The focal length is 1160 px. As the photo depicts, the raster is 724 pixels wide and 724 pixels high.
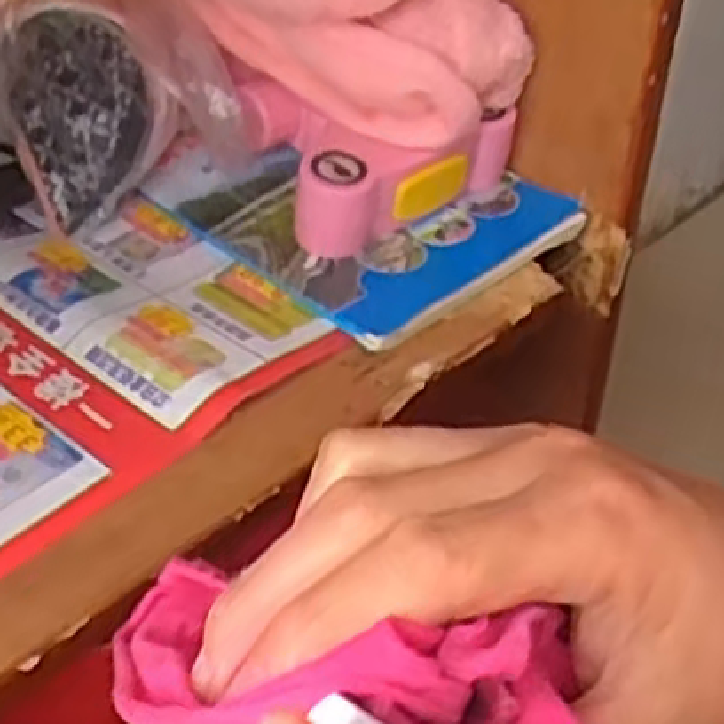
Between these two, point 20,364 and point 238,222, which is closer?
point 20,364

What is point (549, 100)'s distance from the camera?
51.4cm

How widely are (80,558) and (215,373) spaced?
9.2 cm

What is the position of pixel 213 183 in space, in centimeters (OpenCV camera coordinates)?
(-6.7, -8.1, 52.9)

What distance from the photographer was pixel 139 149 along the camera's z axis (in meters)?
0.486

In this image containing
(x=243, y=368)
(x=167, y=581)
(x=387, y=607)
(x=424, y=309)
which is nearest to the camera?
(x=387, y=607)

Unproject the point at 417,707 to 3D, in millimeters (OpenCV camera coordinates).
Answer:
(11, 65, 217)

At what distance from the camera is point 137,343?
443mm

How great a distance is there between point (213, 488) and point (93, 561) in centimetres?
4.9

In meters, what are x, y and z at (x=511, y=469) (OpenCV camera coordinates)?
(0.035, 0.025, 0.265)

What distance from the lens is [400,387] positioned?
1.446 ft

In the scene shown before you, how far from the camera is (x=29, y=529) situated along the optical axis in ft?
1.241

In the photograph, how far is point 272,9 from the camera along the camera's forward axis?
18.43 inches

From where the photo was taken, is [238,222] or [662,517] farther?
[238,222]

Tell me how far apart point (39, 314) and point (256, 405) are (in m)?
0.100

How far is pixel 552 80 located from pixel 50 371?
0.809 ft

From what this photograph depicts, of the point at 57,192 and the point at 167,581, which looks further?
the point at 57,192

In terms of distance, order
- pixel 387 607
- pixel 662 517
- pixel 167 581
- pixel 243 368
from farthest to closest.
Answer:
1. pixel 243 368
2. pixel 167 581
3. pixel 662 517
4. pixel 387 607

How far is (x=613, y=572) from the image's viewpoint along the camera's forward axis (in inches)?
9.82

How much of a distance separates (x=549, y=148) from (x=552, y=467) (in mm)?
294

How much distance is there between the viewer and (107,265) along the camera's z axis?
48.9cm

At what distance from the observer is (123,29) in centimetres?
48.2

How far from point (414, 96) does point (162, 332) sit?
138mm
